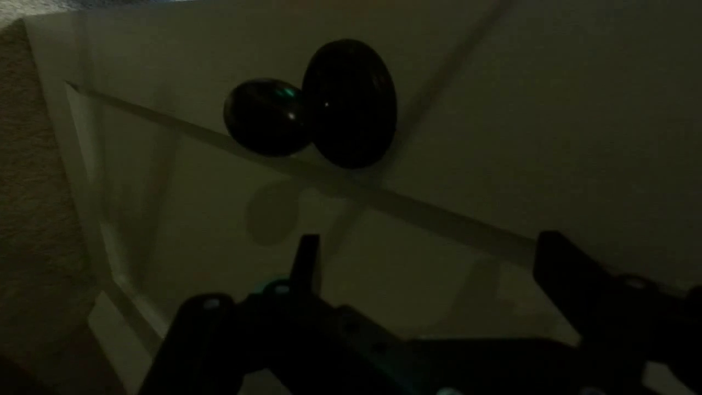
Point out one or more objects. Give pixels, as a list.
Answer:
- black knob [274, 117]

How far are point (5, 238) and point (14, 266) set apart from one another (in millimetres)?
67

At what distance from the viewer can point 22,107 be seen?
804 millimetres

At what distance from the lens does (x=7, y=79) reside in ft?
2.55

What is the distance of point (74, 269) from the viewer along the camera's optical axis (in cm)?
94.4

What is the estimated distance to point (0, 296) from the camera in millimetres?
853

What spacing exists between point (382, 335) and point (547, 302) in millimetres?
118

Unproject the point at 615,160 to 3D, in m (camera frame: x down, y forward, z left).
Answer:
(-0.014, 0.140, -0.091)

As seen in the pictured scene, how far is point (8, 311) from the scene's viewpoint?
2.849ft

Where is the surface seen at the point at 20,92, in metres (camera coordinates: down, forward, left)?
(-0.213, 0.796, 0.657)

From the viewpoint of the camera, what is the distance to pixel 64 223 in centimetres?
90.7

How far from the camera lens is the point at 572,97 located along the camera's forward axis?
0.14 metres

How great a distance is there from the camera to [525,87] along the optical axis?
15.4cm

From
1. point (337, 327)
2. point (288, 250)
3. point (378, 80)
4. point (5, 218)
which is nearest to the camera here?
point (337, 327)

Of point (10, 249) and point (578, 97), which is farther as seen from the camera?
point (10, 249)

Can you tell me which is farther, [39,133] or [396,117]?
[39,133]

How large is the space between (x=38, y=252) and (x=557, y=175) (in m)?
1.07

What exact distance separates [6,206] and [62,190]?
10.0 centimetres
